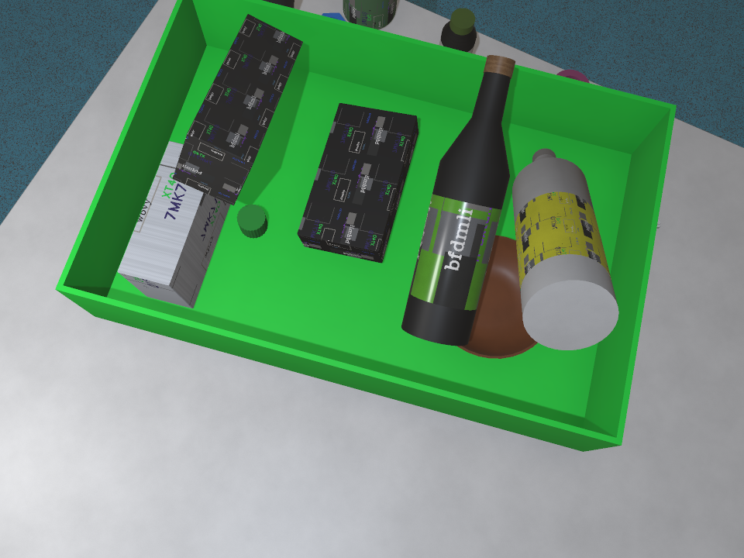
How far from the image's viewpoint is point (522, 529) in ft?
2.60

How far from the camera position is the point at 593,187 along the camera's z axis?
91.3cm

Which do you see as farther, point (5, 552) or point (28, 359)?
point (28, 359)

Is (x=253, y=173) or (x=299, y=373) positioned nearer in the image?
(x=299, y=373)

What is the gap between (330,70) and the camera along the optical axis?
0.93 meters

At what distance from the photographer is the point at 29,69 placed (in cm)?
192.3

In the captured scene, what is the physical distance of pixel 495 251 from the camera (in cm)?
86.4

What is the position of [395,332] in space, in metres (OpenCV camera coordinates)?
(0.029, 0.064, 0.849)

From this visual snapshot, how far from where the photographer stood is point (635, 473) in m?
0.81

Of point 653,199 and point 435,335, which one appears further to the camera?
point 653,199

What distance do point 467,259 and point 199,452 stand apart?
376 millimetres

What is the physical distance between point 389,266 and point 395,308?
0.177 feet

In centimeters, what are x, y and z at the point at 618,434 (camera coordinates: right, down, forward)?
(24.7, 15.6, 70.7)

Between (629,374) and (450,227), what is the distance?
0.784ft

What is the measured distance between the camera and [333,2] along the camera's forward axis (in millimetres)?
985

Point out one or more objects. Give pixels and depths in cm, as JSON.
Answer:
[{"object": "box", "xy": [359, 182], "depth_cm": 85.1}, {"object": "bottle", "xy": [560, 256], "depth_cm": 67.0}]

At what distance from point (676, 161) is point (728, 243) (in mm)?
126

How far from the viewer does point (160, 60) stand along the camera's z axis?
82.0 centimetres
